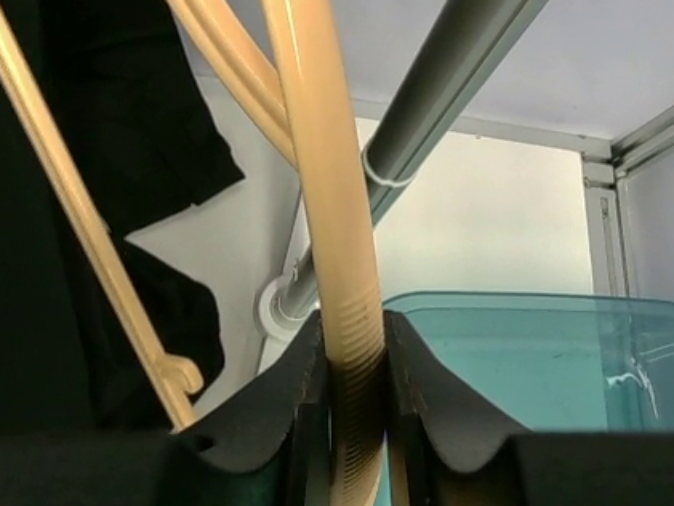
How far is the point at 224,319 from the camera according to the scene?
51.6 centimetres

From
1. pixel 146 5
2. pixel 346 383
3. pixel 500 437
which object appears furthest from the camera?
pixel 146 5

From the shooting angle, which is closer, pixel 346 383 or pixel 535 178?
pixel 346 383

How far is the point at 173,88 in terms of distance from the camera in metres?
0.540

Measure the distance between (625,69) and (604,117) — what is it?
9.2 cm

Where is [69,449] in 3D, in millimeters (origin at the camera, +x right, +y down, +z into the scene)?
(-15, 11, 35)

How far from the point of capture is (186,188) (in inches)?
20.77

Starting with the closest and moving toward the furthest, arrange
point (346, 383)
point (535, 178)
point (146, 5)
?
point (346, 383) < point (146, 5) < point (535, 178)

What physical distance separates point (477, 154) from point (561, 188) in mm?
96

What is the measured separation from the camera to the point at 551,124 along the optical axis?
0.648m

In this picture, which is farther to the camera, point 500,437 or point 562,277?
point 562,277

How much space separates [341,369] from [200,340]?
39.6cm

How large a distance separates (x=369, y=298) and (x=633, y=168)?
0.655 metres

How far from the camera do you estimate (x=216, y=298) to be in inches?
20.44

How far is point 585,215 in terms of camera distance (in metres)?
0.632

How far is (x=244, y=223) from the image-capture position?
542 mm

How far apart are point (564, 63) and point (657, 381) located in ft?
1.000

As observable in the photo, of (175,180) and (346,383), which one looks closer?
(346,383)

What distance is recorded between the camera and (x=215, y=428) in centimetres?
7.8

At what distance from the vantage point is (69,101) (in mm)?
500

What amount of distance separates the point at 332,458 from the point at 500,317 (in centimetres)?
41.8

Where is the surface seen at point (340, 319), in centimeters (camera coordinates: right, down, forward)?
(0.1, 1.2, 11.1)

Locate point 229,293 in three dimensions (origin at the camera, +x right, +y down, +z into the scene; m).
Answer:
(-0.088, 0.033, 0.523)
